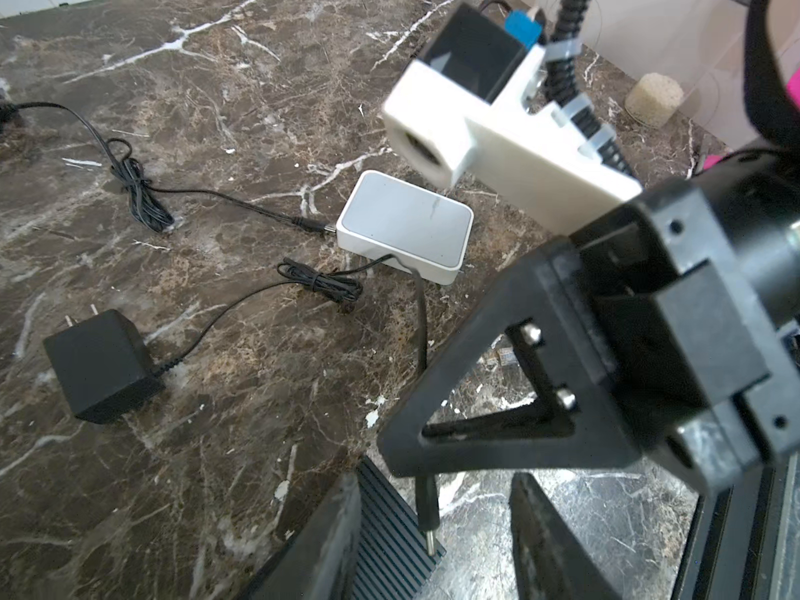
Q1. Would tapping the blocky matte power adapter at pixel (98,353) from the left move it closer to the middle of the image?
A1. yes

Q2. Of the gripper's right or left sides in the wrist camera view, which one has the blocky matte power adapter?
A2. left

